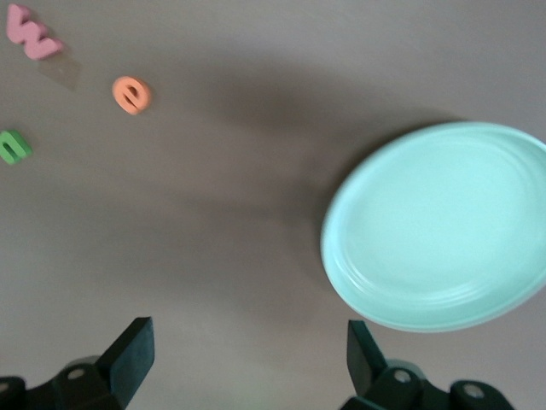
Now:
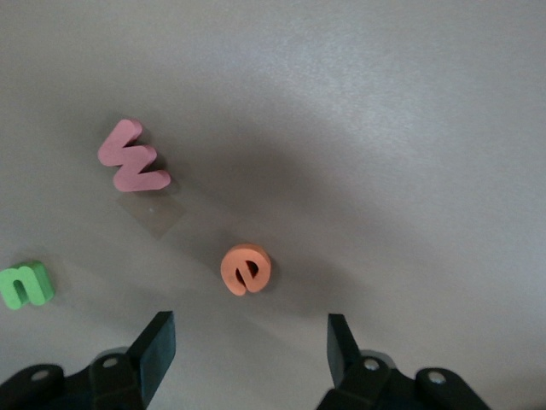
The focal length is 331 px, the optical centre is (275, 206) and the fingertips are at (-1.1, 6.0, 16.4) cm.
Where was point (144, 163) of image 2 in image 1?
[38, 34]
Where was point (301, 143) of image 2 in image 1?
out of view
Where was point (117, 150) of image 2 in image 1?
[16, 28]
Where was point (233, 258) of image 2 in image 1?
[117, 85]
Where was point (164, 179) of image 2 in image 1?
[54, 42]
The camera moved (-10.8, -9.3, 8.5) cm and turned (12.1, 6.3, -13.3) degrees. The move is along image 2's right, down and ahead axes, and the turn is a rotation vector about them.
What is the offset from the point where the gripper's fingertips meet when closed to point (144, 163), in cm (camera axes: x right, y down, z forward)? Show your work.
Match in image 1: (38, 34)
Lens distortion: small
Without the rotation = (38, 34) rotated by (-12.1, -6.3, 13.3) degrees = (45, 54)
Disparity in y = 54 - 163 = -109 px
Pixels from centre = 54 - 206 = -152 px
Depth = (focal length × move down - pixels from centre × move ahead) / disparity = (331 × (-9.3) - (-152) × 8.5) / (-109) = (-3078.3 - (-1292)) / (-109) = -1786.3 / (-109) = 16.4 cm
Right of the camera = (x - centre x) × depth / focal length = (144 - 275) × 16.4 / 331 = -6.5 cm
Down from the camera = (y - centre y) × depth / focal length = (163 - 206) × 16.4 / 331 = -2.1 cm
Offset = (right, down, depth) - fingertips = (-6.5, -2.1, 16.4) - (-1.1, 6.0, 16.4) = (-5.4, -8.1, 0.0) cm
Between the fingers? no
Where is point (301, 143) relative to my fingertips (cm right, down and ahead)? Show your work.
Match in image 1: out of view, so can't triangulate
Depth ≈ 16.0 cm
Right of the camera = (x - centre x) × depth / focal length = (301 - 275) × 16.0 / 331 = 1.3 cm
Down from the camera = (y - centre y) × depth / focal length = (143 - 206) × 16.0 / 331 = -3.0 cm
Offset = (right, down, depth) - fingertips = (1.3, -3.0, 16.0) - (-1.1, 6.0, 16.4) = (2.4, -9.0, -0.4) cm
Between the fingers? no
